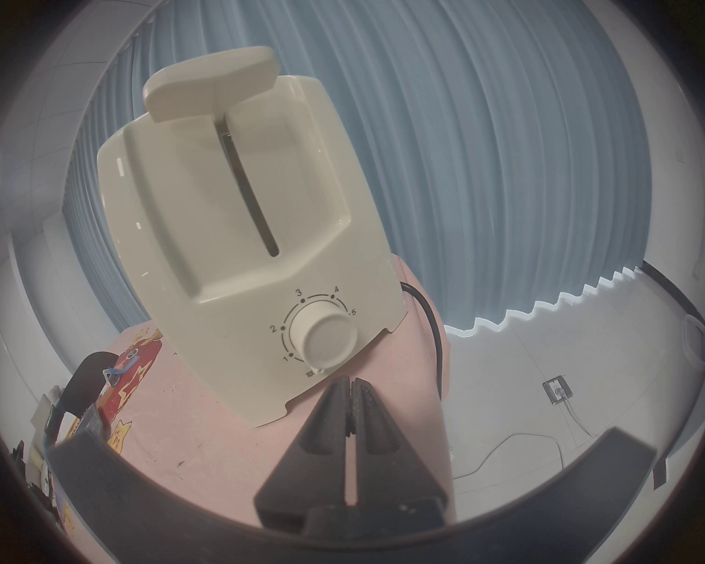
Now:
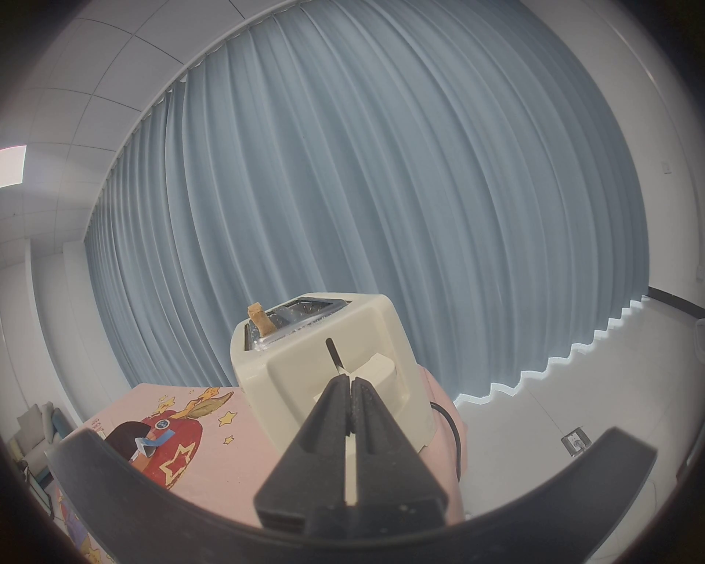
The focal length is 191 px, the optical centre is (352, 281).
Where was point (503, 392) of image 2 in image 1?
[487, 327]
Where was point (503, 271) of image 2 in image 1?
[498, 197]
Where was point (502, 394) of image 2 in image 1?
[486, 329]
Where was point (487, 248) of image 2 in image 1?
[482, 169]
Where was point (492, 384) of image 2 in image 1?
[477, 319]
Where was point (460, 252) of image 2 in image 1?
[452, 169]
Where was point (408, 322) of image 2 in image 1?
[393, 243]
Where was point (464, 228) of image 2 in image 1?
[458, 143]
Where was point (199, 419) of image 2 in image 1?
[162, 338]
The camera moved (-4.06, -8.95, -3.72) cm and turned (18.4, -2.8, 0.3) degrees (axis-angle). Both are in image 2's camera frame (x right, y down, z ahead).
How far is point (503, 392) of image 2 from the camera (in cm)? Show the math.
Same point in image 1: (487, 327)
Lens distortion: too large to triangulate
Estimated depth ≈ 80.8 cm
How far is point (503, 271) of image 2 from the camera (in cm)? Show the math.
Same point in image 1: (498, 197)
Lens distortion: too large to triangulate
Estimated depth ≈ 68.1 cm
